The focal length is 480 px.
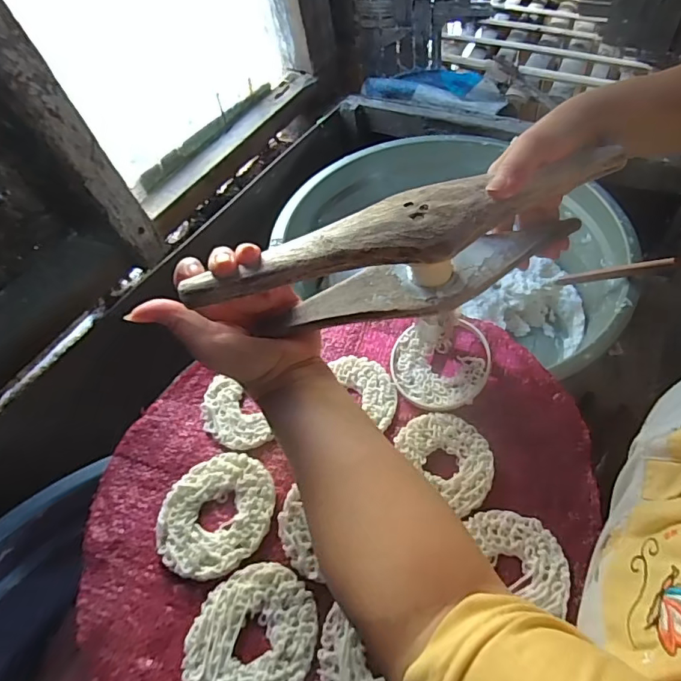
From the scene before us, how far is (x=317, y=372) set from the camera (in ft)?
1.185

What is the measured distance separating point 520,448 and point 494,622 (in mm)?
175

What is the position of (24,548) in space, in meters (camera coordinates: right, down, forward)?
(-0.234, 0.151, 0.436)

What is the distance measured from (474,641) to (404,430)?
18.7cm

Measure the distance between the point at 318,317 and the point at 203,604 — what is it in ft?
0.650

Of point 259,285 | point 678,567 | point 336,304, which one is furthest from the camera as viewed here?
point 336,304

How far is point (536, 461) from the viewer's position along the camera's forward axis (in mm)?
364

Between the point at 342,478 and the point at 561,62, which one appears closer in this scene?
the point at 342,478

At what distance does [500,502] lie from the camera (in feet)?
1.171

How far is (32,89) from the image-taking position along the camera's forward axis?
453mm

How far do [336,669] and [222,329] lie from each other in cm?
22.1

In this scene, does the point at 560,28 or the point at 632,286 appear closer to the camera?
the point at 632,286

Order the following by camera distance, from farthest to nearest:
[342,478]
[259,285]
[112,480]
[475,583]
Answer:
1. [112,480]
2. [259,285]
3. [342,478]
4. [475,583]

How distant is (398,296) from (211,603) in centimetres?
23.5

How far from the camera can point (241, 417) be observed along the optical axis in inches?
16.83

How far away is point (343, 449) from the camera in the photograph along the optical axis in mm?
302

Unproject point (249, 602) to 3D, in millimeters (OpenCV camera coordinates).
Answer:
(-53, 165, 352)

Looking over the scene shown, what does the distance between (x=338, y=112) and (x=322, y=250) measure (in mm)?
497

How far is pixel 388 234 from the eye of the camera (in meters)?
0.304

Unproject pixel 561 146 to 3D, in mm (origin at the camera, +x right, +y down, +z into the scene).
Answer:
(157, -137, 301)

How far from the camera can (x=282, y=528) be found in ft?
1.226

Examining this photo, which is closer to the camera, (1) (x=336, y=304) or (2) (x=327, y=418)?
(2) (x=327, y=418)

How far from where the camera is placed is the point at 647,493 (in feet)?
0.929
